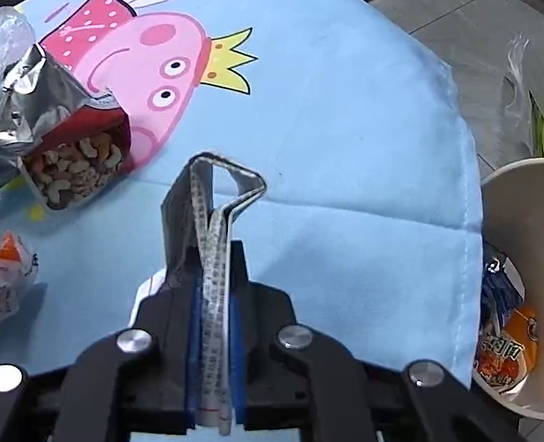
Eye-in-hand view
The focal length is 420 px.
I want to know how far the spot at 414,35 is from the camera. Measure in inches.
41.5 in
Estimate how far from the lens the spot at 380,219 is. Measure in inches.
7.2 in
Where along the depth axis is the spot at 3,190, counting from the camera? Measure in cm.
23.0 cm
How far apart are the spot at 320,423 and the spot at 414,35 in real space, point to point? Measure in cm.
119.6 cm
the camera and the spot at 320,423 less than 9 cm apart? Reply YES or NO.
YES
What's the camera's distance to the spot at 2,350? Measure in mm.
177 mm
